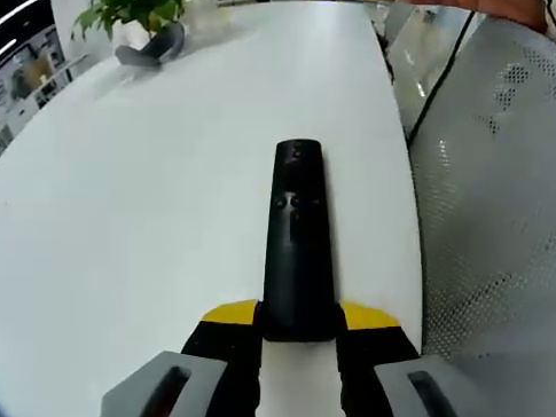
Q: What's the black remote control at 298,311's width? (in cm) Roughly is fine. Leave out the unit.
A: 3
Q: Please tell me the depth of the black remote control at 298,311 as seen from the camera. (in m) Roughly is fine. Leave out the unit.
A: 0.10
